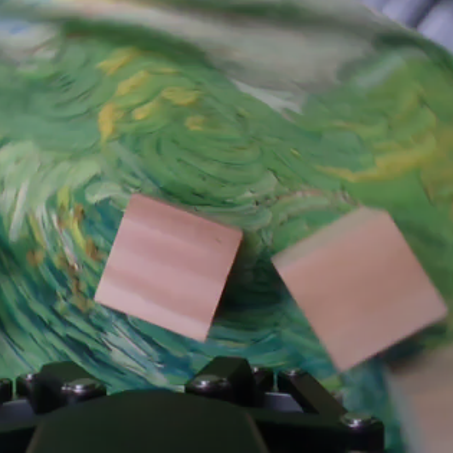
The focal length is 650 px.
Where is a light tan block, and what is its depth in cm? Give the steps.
Pixel: (173, 250)
Opposite edges: (112, 246), (223, 286)
Size in pixels = sqrt((223 - 112)^2 + (286 - 246)^2) = 118 px
Actual size ≈ 6.0 cm
Distance = focal length * actual size / size in pixels = 650 * 6.0 / 118 = 33.1 cm
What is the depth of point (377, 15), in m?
0.364
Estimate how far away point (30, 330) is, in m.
0.397
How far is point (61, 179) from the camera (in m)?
0.394
